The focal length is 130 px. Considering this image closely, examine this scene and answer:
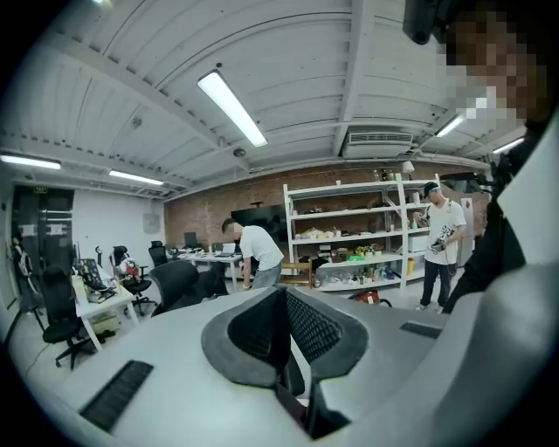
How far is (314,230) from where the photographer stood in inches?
95.80

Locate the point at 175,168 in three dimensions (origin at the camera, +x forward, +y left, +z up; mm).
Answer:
(2538, 2491, 1295)

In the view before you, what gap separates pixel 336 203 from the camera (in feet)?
8.69

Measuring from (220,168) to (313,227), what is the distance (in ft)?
8.84

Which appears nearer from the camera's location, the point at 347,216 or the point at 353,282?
the point at 353,282

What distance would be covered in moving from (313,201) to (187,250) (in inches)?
132.67

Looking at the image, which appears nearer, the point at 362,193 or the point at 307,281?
the point at 307,281

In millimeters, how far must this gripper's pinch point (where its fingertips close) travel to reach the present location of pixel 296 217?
2093

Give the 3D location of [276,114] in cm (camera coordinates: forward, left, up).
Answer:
(161.0, 5.9, 158.4)

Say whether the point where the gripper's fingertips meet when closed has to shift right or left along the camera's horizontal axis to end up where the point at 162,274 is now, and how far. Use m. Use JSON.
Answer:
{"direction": "left", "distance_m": 0.538}

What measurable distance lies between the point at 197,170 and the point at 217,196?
881mm

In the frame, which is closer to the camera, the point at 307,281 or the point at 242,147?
the point at 307,281

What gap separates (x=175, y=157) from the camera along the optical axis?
2.15 meters

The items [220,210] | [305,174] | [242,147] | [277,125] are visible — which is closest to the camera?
[277,125]

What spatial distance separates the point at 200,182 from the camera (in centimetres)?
358.6

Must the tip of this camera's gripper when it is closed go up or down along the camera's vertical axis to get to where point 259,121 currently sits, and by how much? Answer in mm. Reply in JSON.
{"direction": "up", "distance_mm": 1611}

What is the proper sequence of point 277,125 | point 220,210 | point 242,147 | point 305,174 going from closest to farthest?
point 277,125 < point 242,147 < point 305,174 < point 220,210

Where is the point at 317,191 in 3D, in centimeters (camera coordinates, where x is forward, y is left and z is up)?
(218.4, -63.2, 54.0)

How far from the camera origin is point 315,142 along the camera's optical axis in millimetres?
2408

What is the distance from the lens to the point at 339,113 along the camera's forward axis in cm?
158.1

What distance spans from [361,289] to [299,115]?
3.11 metres

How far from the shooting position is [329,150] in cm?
271.2

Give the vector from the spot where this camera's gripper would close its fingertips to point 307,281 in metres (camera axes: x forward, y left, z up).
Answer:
(1.795, -0.411, -0.845)

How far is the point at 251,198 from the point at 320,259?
208.0cm

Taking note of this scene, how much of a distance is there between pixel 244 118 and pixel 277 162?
1.93m

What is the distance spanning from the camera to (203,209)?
345.9 centimetres

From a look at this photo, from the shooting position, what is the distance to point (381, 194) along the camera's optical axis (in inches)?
94.93
